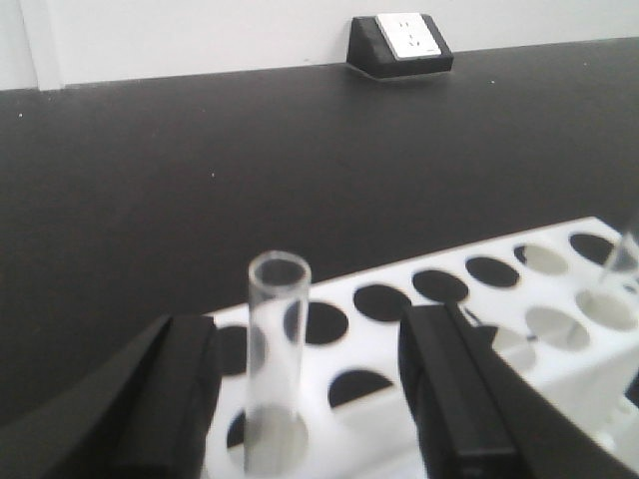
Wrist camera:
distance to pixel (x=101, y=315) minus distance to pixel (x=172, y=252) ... -5.6 cm
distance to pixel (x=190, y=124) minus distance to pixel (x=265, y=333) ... 42.9 cm
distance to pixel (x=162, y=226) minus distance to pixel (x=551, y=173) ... -12.8 cm
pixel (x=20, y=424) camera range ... 7.2 cm
